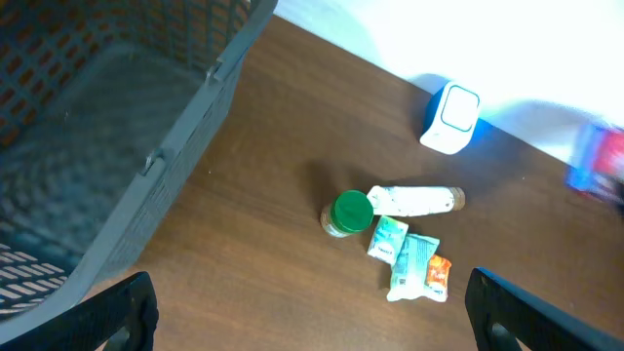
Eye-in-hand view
Depth-wise, which is further back, point (134,281) or point (43,91)? Use a full sentence.
Answer:
Of point (134,281) and point (43,91), the camera is farther from point (43,91).
For my depth test, please say which of point (32,282) and point (495,123) is the farther object. Use a full sentence.
Answer:
Out of point (32,282) and point (495,123), the one further from the camera is point (495,123).
Report the depth value at point (67,102). Measure in inches. Use a full sentence.
Answer:
From the viewpoint of this photo, point (67,102) is 20.1 in away.
What's the depth to point (426,124)? Measure in inches. Use a full sentence.
Answer:
Point (426,124) has a depth from the camera of 27.1 in.
Point (349,176) — depth? Measure in inches. Use a full sentence.
Answer:
The photo places point (349,176) at a depth of 24.2 in.
